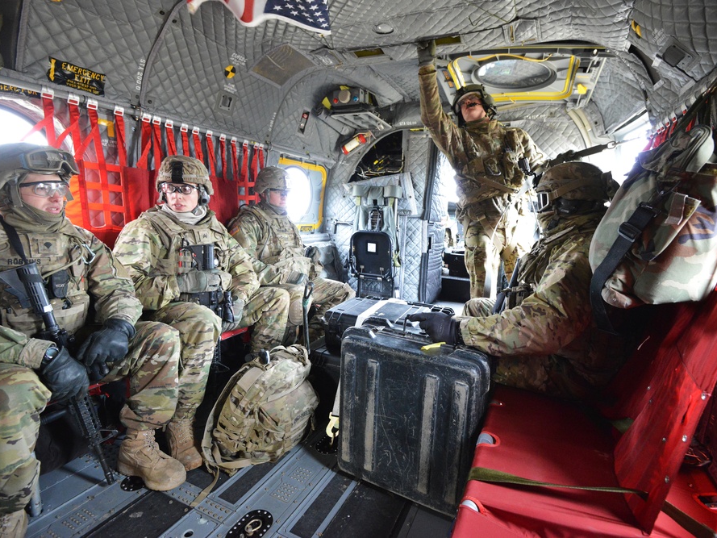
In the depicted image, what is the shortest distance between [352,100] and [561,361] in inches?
167

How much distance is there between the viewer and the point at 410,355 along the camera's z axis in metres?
1.73

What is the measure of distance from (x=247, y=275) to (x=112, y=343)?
136 cm

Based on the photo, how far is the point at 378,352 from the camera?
5.98 ft

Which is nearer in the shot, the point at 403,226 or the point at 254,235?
the point at 254,235

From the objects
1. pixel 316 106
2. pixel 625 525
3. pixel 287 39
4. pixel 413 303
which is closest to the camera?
pixel 625 525

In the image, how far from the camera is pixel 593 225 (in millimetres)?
1784

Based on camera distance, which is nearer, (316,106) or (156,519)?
(156,519)

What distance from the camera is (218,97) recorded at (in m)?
3.83

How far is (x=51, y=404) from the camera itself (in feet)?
6.88

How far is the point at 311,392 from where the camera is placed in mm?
2513

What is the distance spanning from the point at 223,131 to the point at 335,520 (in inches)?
144

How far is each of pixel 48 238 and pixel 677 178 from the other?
113 inches

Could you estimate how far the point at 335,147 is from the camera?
5.83m

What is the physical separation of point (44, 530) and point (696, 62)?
3.66m

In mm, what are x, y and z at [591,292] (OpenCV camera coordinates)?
(868, 87, 1392)

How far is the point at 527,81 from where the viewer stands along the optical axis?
418cm

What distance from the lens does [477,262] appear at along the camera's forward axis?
377 centimetres

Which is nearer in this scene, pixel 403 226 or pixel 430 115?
pixel 430 115

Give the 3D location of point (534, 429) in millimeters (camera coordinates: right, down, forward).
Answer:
(725, 660, 1547)

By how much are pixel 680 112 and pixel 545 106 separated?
116 inches

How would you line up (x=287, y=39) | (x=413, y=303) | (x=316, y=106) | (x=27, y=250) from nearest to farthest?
(x=27, y=250) < (x=413, y=303) < (x=287, y=39) < (x=316, y=106)

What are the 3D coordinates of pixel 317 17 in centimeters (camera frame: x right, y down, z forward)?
(-27, -169, 257)
